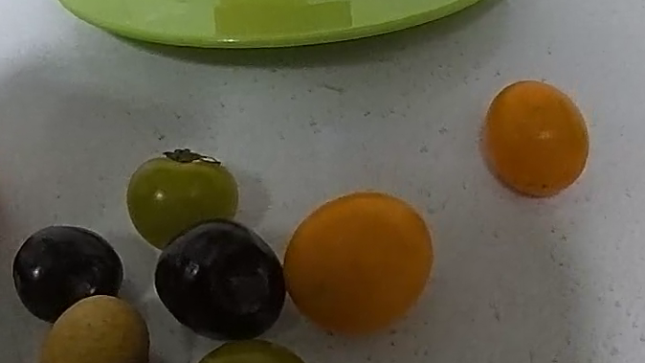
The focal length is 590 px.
Poking the orange @ (362, 256) so it drifts toward the dark green tomato @ (64, 264): right or left side, as the camera sees it?
right

To put a marker next to the orange @ (362, 256) on the side nearest the dark green tomato @ (64, 264), should it go on the right or left of the orange @ (362, 256) in the photo?
left

